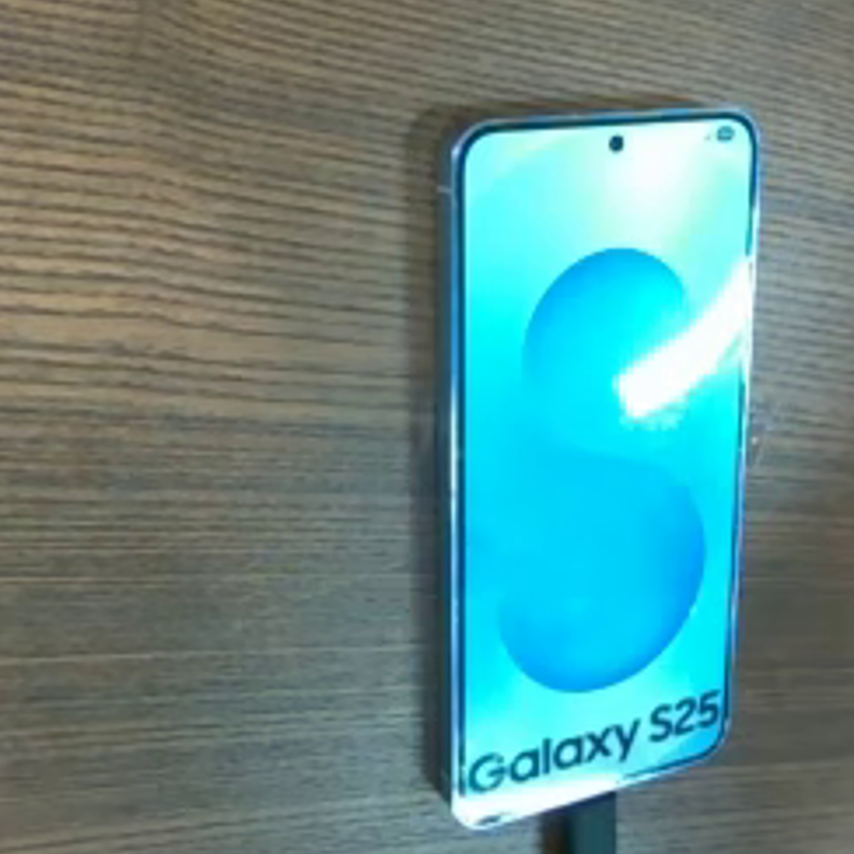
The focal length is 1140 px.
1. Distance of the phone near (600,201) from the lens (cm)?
21.7 cm
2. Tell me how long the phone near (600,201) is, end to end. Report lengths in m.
0.143 m
